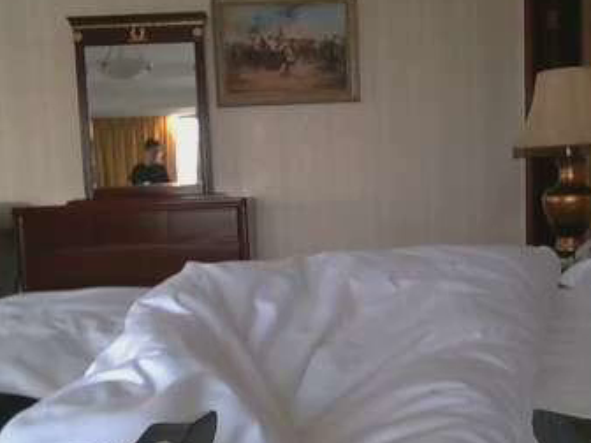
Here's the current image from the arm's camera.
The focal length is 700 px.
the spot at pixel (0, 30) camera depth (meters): 3.99
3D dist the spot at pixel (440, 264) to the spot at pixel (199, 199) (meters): 2.55
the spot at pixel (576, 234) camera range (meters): 2.66
